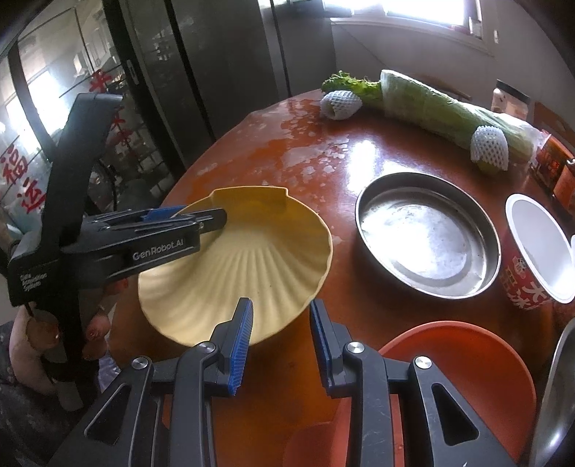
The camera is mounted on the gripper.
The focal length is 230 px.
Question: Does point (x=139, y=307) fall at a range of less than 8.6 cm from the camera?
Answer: Nope

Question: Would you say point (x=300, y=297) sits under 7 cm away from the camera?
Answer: Nope

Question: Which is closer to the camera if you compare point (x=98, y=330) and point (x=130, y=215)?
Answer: point (x=98, y=330)

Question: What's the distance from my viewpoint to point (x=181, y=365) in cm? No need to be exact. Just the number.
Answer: 6

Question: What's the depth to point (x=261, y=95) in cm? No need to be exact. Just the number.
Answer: 78

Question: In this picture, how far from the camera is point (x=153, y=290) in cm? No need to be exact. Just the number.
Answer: 14

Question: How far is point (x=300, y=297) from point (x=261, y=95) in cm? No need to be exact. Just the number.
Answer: 88

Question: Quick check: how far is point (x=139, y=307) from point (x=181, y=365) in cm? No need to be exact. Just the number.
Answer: 14

